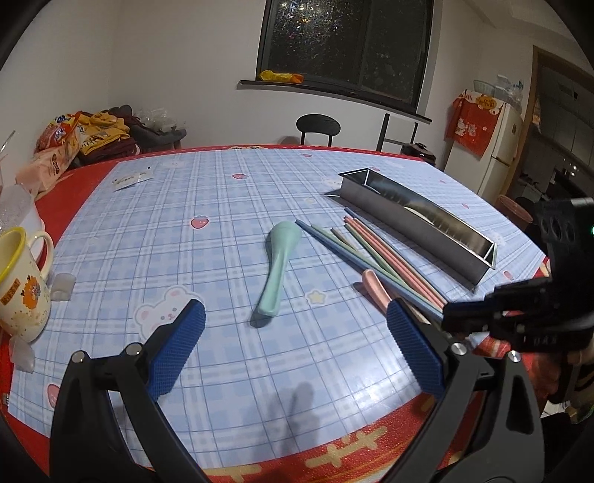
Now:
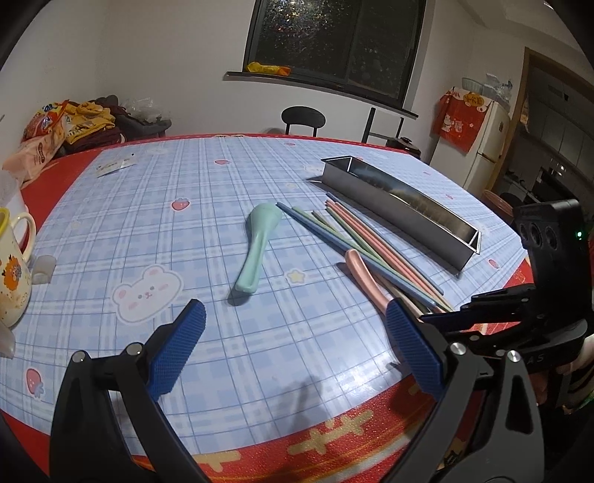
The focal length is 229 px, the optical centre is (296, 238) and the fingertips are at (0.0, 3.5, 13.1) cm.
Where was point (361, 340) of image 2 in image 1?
[378, 359]
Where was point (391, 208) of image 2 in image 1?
[408, 223]
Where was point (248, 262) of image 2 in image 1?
[270, 284]
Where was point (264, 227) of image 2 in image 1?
[284, 247]
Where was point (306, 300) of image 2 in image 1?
[326, 321]
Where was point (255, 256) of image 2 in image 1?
[276, 277]
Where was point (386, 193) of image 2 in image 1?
[403, 208]
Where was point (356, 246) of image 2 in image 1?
[375, 264]
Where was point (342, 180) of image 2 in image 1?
[359, 194]
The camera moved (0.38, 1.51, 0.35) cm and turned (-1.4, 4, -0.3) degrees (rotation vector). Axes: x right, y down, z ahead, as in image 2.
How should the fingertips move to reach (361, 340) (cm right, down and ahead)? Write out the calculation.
In image 1: (378, 359)
Lens distortion: too large to triangulate
Depth ≈ 16.6 cm
Right of the camera ≈ 5.2 cm
Down from the camera ≈ 8.2 cm
From the fingertips = (right, down, depth) - fingertips = (5.2, 8.2, 16.6) - (0.0, 3.5, 13.1) = (5.2, 4.7, 3.5) cm
Would closing now pinch that exact spot? no
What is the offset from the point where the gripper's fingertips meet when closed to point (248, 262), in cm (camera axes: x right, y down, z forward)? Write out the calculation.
In image 1: (270, 284)
Lens distortion: small
Without the rotation = (270, 284) rotated by (1.4, -4, 0.3) degrees = (254, 278)
Shift in y = 278 - 262 = 16 px
Pixels from centre = 278 - 238 = 40 px
Depth = (focal length * move down - pixels from centre * move ahead) / shift = (229 * 1.51 - 40 * 0.35) / 16 = (345.79 - 14) / 16 = 331.79 / 16 = 20.7 cm
Right of the camera = (x - centre x) * depth / focal length = (248 - 296) * 20.7 / 229 = -4.3 cm
Down from the camera = (y - centre y) * depth / focal length = (262 - 238) * 20.7 / 229 = 2.2 cm
From the fingertips = (right, down, depth) - fingertips = (-4.3, 2.2, 20.7) - (0.0, 3.5, 13.1) = (-4.3, -1.3, 7.6) cm
Would closing now pinch that exact spot? no
